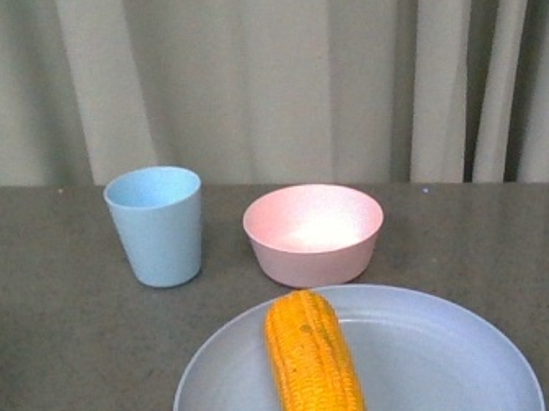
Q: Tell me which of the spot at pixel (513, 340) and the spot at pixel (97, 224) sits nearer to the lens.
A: The spot at pixel (513, 340).
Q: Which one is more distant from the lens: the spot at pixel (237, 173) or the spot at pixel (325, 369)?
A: The spot at pixel (237, 173).
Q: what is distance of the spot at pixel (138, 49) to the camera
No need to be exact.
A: Roughly 66 centimeters.
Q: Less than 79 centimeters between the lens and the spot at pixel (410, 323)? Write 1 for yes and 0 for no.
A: 1
